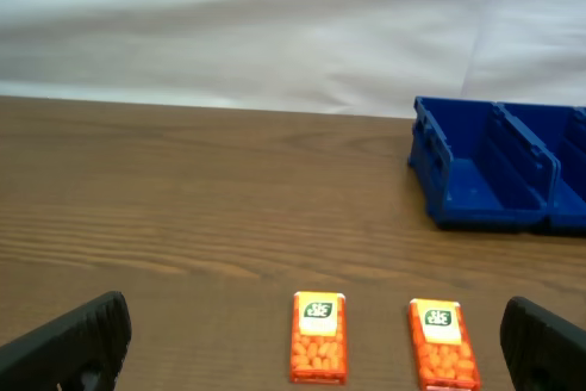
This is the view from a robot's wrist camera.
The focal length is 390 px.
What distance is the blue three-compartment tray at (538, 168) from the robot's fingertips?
34.4 centimeters

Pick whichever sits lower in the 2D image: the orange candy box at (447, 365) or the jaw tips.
the orange candy box at (447, 365)

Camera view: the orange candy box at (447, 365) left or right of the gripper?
right

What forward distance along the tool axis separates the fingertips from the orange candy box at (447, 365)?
10.7 centimeters

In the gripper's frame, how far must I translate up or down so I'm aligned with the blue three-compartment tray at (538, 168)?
down by 7.9 centimeters

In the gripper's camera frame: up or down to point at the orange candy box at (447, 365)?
down

